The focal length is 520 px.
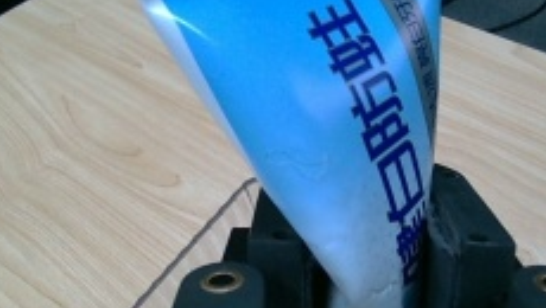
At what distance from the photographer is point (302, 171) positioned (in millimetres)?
72

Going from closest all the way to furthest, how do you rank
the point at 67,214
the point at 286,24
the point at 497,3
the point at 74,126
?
1. the point at 286,24
2. the point at 67,214
3. the point at 74,126
4. the point at 497,3

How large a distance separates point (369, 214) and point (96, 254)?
0.26 metres

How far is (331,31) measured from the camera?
0.231 feet

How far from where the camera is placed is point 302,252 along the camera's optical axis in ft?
0.26

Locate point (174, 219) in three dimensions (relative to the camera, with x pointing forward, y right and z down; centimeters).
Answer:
(31.0, -5.7, 3.9)

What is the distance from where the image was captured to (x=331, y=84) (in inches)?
2.78

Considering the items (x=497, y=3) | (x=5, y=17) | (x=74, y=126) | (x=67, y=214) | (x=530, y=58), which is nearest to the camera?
(x=67, y=214)

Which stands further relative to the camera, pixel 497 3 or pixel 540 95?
pixel 497 3

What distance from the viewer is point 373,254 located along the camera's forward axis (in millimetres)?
78

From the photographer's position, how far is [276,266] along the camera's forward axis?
0.08 meters

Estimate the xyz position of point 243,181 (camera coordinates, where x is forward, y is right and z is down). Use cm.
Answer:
(32.2, -1.8, 1.7)

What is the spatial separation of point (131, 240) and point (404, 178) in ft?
0.83

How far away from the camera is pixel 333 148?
0.237 ft

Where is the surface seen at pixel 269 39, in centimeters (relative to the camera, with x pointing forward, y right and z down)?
(6.8, 0.0, -1.5)

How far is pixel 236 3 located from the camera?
67 millimetres

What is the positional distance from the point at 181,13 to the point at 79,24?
0.45 m

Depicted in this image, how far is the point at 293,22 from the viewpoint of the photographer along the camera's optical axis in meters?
0.07

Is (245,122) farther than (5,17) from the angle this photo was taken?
No

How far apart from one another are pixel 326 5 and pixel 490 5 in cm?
155.8

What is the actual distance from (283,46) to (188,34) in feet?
0.04

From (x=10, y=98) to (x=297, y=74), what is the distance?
0.40m

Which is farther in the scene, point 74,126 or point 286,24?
point 74,126
